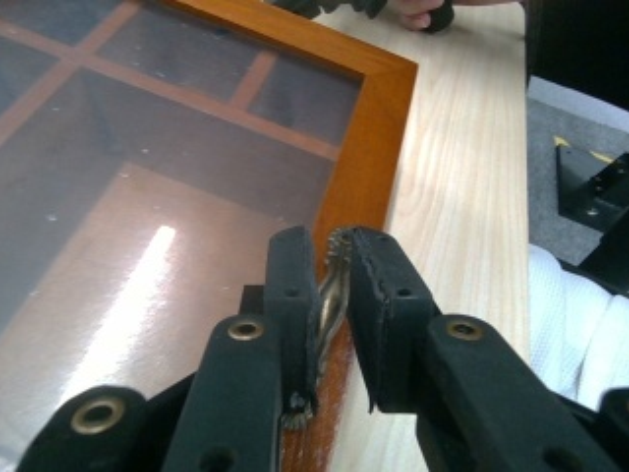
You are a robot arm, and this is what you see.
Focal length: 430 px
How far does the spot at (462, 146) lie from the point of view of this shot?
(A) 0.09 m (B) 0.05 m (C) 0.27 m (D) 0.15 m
C
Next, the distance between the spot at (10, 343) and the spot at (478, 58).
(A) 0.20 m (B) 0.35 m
B
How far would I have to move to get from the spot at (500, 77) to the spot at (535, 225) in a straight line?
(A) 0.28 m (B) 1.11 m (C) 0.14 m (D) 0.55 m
B
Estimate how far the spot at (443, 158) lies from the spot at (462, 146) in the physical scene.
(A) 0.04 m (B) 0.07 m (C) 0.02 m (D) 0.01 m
C
